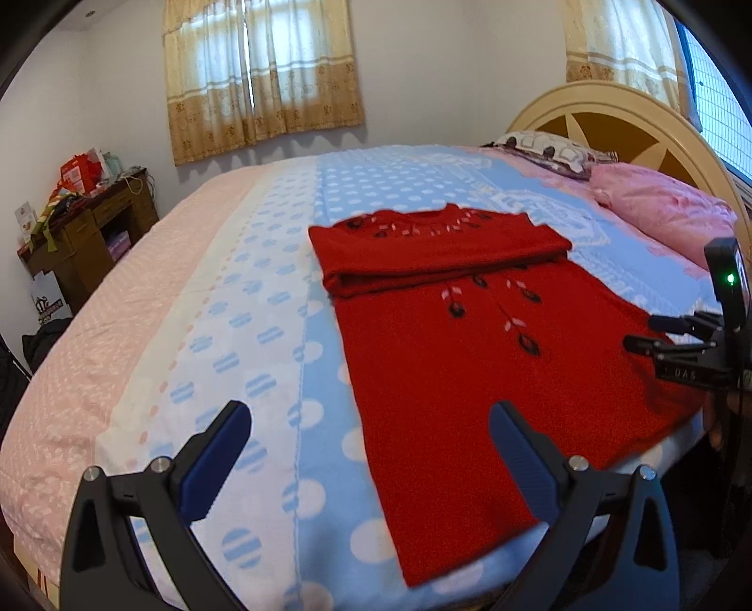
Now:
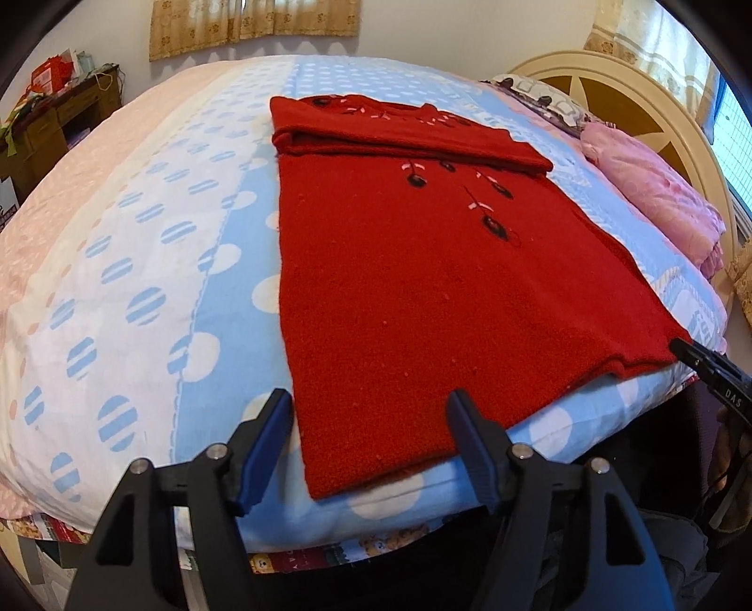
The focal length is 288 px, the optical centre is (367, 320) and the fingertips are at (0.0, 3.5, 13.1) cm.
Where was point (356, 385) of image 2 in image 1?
[432, 512]
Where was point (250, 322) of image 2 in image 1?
[345, 470]
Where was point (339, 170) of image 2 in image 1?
[388, 312]
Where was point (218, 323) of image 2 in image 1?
[318, 472]
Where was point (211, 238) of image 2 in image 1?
[293, 393]
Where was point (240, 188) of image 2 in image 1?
[305, 337]
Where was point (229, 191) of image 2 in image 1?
[296, 341]
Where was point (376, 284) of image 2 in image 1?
[439, 431]
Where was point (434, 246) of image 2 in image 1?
[480, 383]
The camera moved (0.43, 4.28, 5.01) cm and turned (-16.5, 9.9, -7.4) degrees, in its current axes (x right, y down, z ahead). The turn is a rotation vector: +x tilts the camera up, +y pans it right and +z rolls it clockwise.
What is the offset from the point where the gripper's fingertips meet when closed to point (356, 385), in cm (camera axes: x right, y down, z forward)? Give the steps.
Same point in image 1: (432, 512)
Lens distortion: too large to triangulate
Depth ≈ 11.8 cm
Right of the camera = (x - centre x) * depth / focal length = (356 - 367) * 11.8 / 288 = -0.5 cm
Down from the camera = (y - centre y) * depth / focal length = (385 - 320) * 11.8 / 288 = 2.7 cm
From the fingertips = (right, down, depth) - fingertips = (-0.5, 2.7, 11.8) - (0.0, 3.5, 13.1) = (-0.5, -0.8, -1.3) cm
Is that point where the fingertips would close? maybe
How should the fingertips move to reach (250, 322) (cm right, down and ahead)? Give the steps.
Same point in image 1: (345, 470)
Lens distortion: too large to triangulate
Depth ≈ 14.1 cm
Right of the camera ≈ -6.1 cm
Down from the camera ≈ 0.1 cm
From the fingertips = (right, down, depth) - fingertips = (-6.1, 0.1, 14.1) - (0.0, 3.5, 13.1) = (-6.1, -3.4, 1.0) cm
Is that point where the fingertips would close? no
